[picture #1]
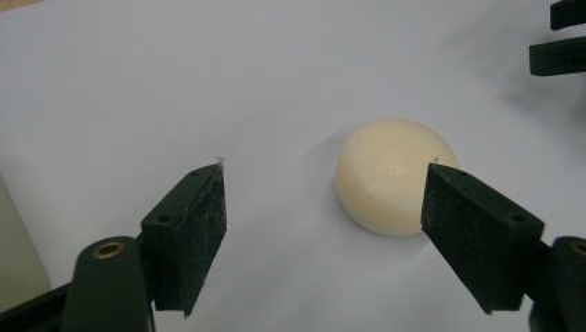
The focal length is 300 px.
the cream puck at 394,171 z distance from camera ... 0.15 m.
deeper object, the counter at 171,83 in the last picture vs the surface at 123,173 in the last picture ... The counter at 171,83 in the last picture.
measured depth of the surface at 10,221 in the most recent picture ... 0.16 m.
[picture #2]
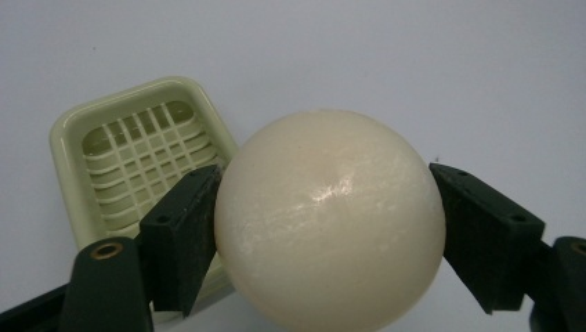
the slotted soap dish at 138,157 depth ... 0.17 m.
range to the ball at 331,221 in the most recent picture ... 0.07 m.
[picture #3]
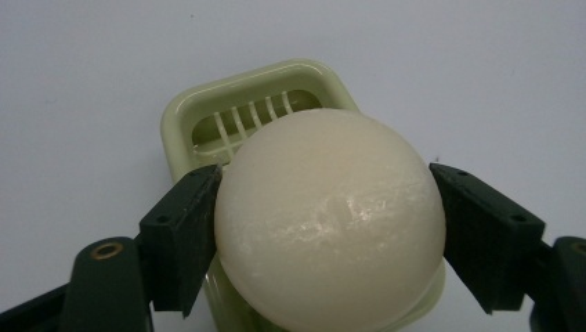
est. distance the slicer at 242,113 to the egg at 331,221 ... 0.09 m.
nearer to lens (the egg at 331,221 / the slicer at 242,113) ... The egg.
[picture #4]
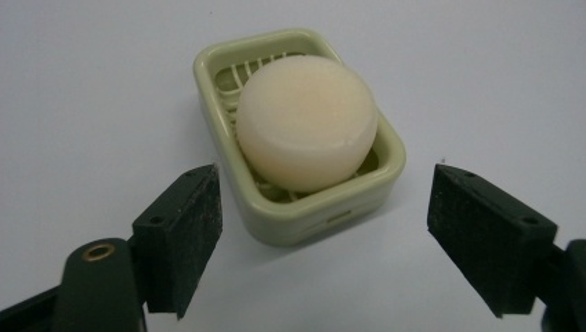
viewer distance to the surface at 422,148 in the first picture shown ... 0.16 m.
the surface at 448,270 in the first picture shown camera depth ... 0.16 m.
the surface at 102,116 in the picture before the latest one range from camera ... 0.16 m.
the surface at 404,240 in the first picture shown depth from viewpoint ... 0.17 m.
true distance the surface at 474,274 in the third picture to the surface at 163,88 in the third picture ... 0.17 m.
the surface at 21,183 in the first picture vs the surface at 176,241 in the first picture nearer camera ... The surface at 176,241 in the first picture.
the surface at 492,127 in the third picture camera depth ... 0.17 m.
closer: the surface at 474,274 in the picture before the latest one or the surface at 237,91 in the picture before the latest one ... The surface at 474,274 in the picture before the latest one.
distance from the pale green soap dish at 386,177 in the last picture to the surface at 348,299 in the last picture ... 0.06 m.
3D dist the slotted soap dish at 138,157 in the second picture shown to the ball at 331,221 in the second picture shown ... 0.14 m.
